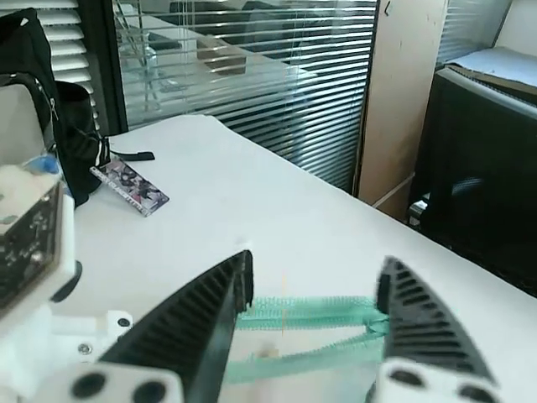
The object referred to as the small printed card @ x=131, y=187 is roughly 9.6 cm long.
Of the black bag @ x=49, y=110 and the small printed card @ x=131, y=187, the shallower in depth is the black bag.
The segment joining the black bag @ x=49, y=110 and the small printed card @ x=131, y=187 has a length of 13.8 cm.
